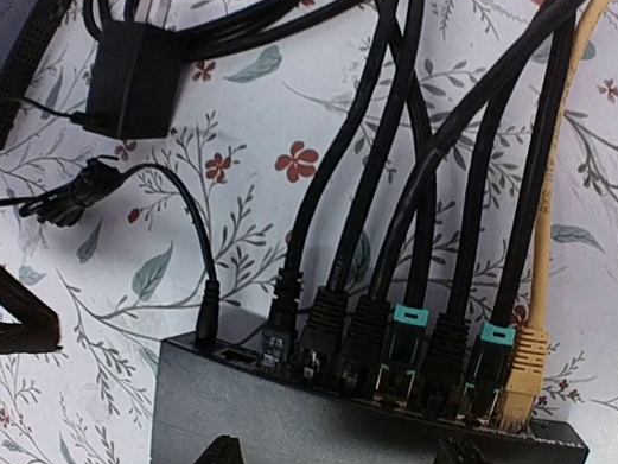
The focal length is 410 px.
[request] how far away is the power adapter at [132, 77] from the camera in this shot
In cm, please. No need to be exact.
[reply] 14
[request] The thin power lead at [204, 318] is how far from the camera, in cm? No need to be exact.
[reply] 15
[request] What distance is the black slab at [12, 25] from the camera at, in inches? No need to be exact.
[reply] 8
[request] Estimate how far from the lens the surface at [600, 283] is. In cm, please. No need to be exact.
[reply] 12
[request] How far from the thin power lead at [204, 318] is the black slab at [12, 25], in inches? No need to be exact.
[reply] 10
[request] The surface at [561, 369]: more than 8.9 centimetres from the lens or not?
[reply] Yep.
